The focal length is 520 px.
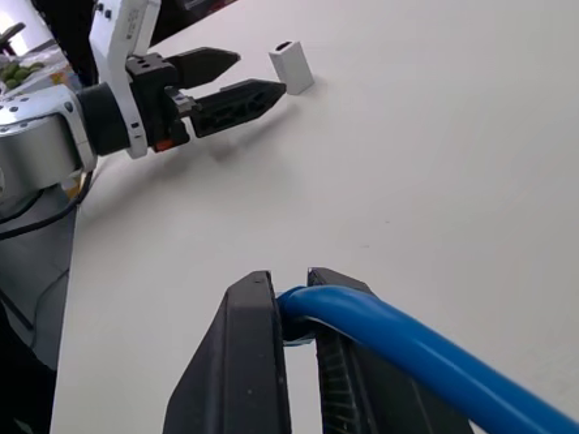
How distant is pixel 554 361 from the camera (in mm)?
169

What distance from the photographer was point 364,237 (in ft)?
0.800

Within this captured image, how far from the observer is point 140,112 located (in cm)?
35.8

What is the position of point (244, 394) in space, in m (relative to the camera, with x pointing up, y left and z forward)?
(-0.021, 0.005, 0.061)

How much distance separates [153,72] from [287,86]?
0.333 ft

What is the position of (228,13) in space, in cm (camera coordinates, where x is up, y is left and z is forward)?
(25.7, 7.7, 66.1)

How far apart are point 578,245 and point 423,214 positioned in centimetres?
6.3

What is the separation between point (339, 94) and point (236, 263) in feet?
0.528

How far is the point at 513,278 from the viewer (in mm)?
198

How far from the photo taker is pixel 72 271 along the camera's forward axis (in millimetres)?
325

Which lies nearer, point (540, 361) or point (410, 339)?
point (410, 339)

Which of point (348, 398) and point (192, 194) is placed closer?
point (348, 398)

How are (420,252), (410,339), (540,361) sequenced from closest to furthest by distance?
1. (410,339)
2. (540,361)
3. (420,252)

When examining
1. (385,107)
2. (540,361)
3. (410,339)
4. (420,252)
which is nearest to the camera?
(410,339)

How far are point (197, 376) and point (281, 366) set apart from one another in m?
0.011

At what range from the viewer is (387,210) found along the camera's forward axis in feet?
0.828

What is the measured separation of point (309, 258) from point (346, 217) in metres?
0.030

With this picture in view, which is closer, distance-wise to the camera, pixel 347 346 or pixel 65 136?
pixel 347 346

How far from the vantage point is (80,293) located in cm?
30.2

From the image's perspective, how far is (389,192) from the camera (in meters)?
0.262

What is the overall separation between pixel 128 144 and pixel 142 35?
7.4 cm

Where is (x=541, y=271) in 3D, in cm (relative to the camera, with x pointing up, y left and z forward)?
(-2.0, -9.2, 19.6)

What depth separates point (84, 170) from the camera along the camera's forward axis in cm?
35.8
